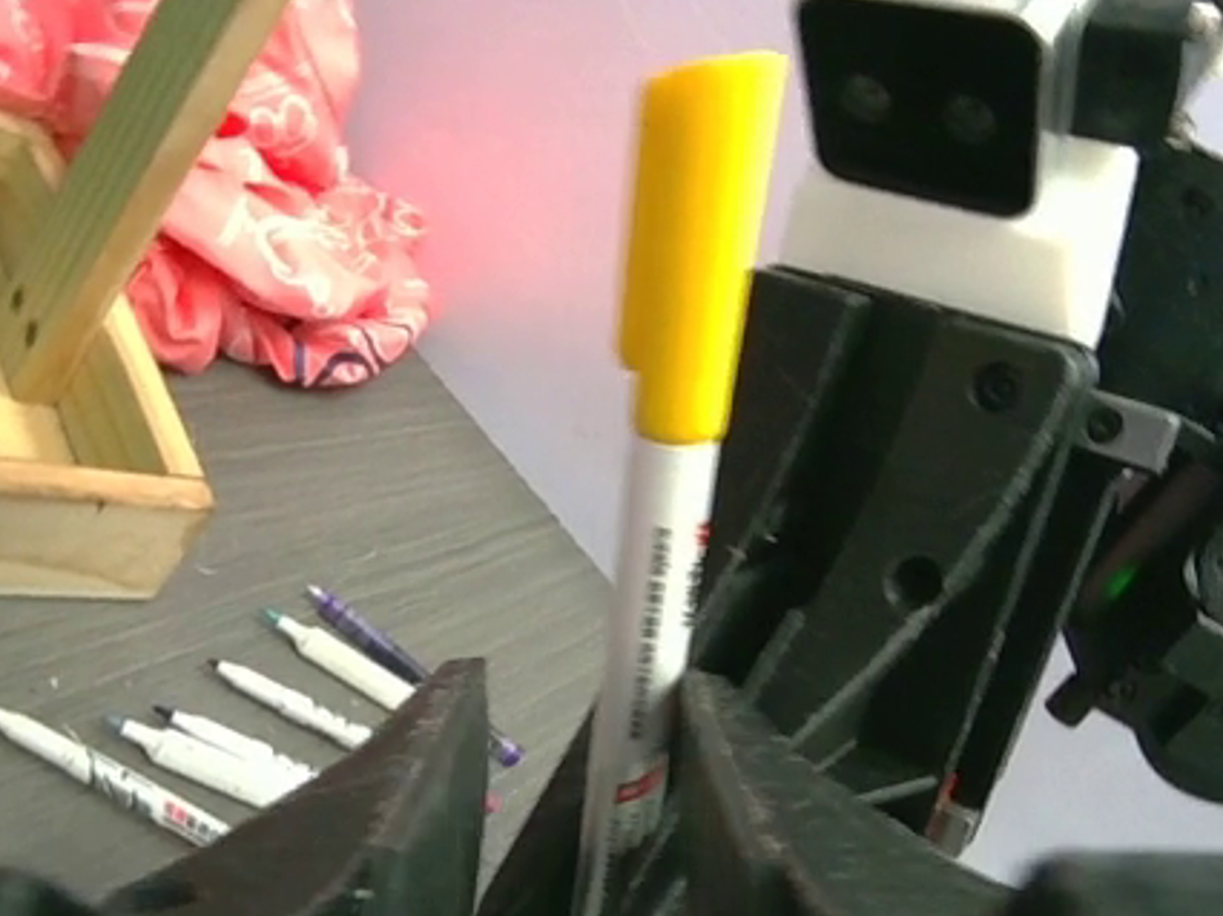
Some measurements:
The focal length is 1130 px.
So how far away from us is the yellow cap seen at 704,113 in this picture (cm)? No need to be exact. 11cm
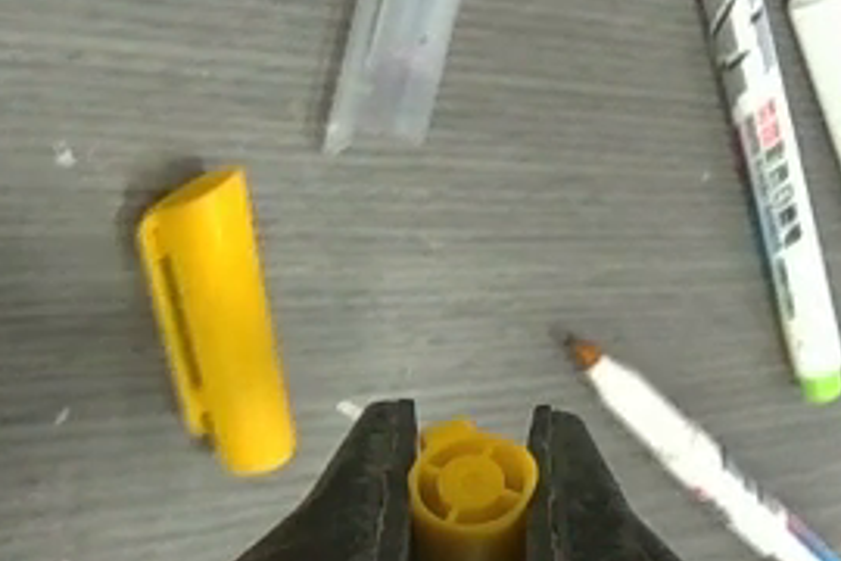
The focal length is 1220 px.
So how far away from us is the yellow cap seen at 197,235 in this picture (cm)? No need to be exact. 16cm
